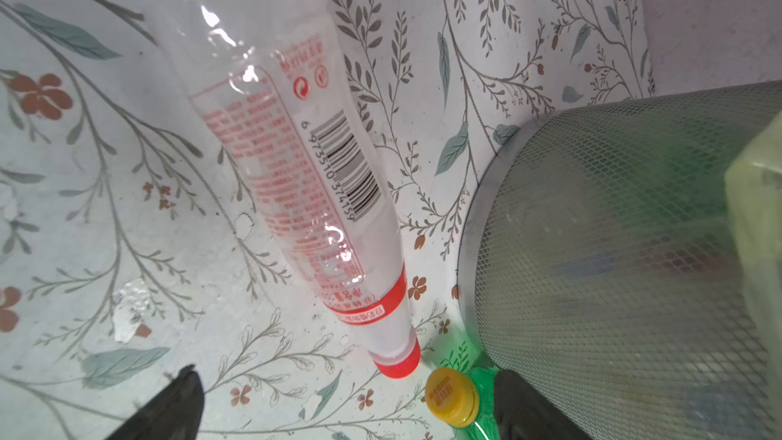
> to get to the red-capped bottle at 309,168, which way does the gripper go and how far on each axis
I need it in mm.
left: 15 millimetres, up: 55 millimetres and forward: 31 millimetres
